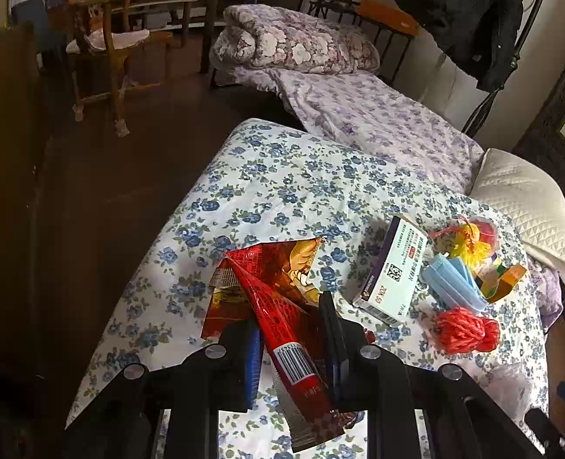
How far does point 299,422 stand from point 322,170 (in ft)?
0.93

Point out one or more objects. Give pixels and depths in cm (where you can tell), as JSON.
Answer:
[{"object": "red mesh ball", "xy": [465, 331]}, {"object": "yellow tassel", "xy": [471, 244], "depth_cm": 24.0}, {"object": "medicine box", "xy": [395, 277], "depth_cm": 21.3}, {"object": "flower-print tabletop", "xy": [276, 180], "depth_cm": 29.2}, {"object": "blue face mask", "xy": [454, 281], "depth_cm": 21.0}, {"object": "orange-edged carton", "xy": [506, 279], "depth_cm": 21.1}]

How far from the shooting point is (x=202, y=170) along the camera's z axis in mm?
1039

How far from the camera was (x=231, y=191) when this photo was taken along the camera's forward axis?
0.27 metres

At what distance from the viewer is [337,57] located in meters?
1.10

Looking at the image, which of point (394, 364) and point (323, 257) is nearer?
point (394, 364)

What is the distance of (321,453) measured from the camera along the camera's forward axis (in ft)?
0.45

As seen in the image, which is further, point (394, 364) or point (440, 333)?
point (440, 333)

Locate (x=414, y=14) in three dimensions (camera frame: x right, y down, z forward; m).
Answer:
(0.461, -0.776, 0.651)

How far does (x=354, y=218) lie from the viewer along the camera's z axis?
0.911 feet

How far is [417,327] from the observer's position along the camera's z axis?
0.687 feet

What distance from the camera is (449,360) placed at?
0.628 ft

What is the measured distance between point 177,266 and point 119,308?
0.06 m

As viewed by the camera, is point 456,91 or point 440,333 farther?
point 456,91

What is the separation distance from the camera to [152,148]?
1.06m

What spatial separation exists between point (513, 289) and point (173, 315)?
1.304ft

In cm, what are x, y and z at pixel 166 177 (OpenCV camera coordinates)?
(-45.7, -20.4, 98.3)

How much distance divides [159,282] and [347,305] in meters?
0.15
